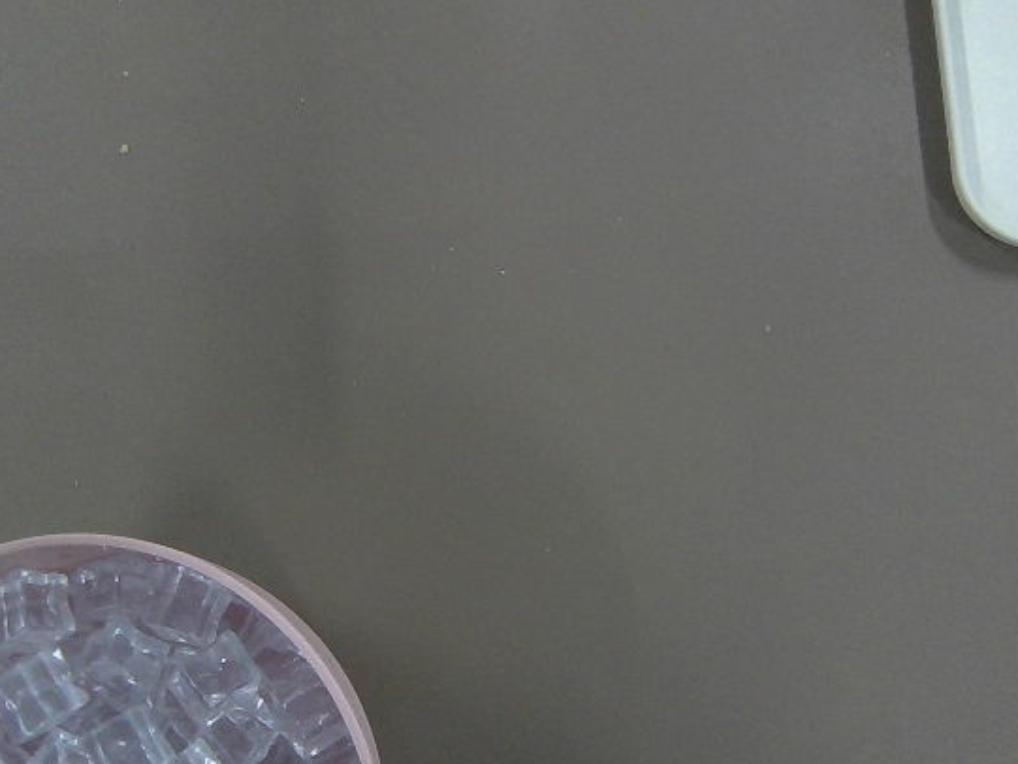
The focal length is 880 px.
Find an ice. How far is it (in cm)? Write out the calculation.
Position in the image: (34, 695)
Opposite edges: (2, 716), (68, 673)
Span in the image = sqrt((68 - 2)**2 + (716 - 673)**2) = 79 px
Physical span ~ 2.7 cm
Depth = focal length * physical span / span in the image = 880 * 2.7 / 79 = 30.1 cm
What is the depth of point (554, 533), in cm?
36.3
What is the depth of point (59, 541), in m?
0.278
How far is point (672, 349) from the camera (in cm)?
36.6
